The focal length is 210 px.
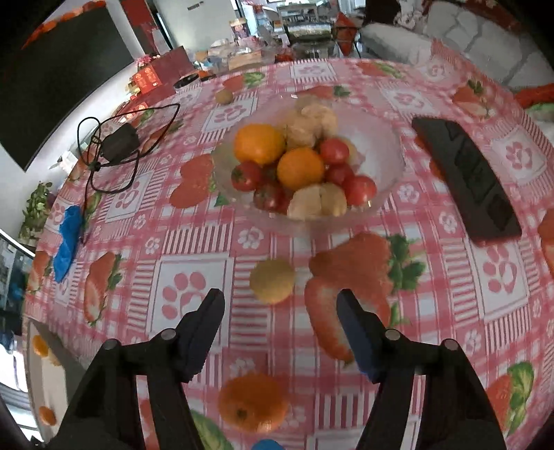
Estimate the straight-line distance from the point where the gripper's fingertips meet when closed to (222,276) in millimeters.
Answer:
45

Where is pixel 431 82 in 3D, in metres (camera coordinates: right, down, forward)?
(0.271, -0.274, 0.230)

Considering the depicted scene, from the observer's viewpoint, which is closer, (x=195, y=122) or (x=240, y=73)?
(x=195, y=122)

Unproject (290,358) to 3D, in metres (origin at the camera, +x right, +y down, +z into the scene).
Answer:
(0.007, 0.072, 0.112)

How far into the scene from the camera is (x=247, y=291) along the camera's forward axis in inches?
5.40

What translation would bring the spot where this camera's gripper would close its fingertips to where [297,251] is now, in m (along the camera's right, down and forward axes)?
(0.011, -0.027, 0.014)

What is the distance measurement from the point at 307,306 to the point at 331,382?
5.0 centimetres

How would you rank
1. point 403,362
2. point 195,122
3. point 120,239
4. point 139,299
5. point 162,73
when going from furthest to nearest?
point 162,73
point 195,122
point 120,239
point 139,299
point 403,362

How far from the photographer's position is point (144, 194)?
21.1 cm

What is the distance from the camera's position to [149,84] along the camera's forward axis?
1.494m

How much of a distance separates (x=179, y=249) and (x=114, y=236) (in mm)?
111

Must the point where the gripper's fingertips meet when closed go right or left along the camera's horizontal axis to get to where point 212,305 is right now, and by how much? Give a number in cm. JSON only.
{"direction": "left", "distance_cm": 3.2}

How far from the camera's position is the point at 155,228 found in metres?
0.181

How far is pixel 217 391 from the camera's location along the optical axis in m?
0.108

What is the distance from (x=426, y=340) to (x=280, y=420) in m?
0.097

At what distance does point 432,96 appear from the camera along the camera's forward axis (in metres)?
0.211

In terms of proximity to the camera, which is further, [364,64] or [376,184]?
[364,64]

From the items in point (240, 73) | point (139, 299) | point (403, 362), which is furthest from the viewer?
point (240, 73)

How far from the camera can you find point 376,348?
0.064m

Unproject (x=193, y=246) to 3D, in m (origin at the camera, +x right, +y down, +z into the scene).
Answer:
(-0.069, 0.009, 0.162)

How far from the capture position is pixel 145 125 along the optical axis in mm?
330

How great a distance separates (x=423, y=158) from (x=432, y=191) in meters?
0.042

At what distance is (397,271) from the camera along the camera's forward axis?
12.2cm

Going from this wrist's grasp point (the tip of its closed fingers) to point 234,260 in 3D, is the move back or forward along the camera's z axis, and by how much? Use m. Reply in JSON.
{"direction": "forward", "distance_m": 0.021}

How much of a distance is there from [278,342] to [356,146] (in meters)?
0.142

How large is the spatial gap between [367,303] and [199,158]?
21.5 centimetres

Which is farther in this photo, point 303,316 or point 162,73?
point 162,73
